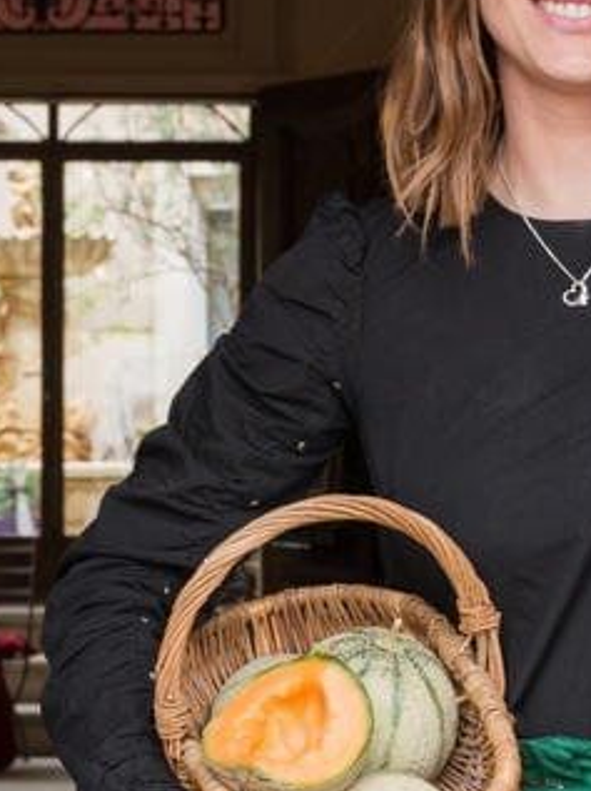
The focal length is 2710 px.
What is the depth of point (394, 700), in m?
1.798
